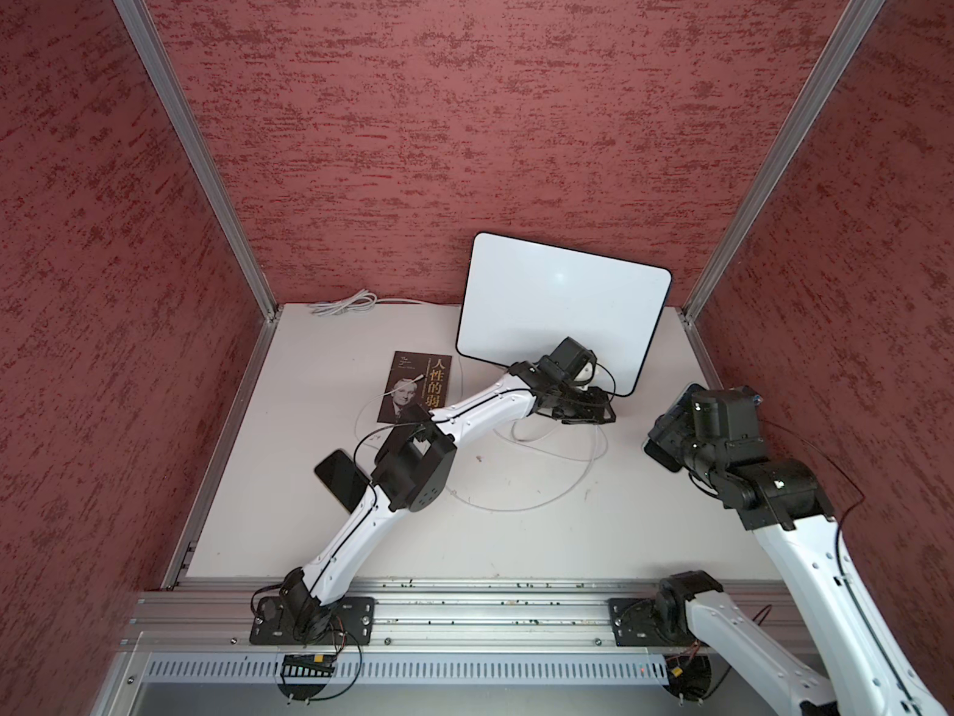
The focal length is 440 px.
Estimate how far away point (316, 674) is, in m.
0.73
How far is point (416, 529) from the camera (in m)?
0.85
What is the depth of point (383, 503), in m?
0.61
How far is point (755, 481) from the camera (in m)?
0.47
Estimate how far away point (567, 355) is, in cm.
75.6
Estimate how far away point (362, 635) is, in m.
0.73
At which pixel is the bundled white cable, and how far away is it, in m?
(360, 300), 1.224 m
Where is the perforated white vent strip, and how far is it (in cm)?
(244, 668), 71.1 cm
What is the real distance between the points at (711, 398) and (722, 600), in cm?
31.7
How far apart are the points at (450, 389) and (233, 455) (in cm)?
49.6
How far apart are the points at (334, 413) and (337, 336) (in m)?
0.25
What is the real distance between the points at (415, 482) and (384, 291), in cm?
74.6
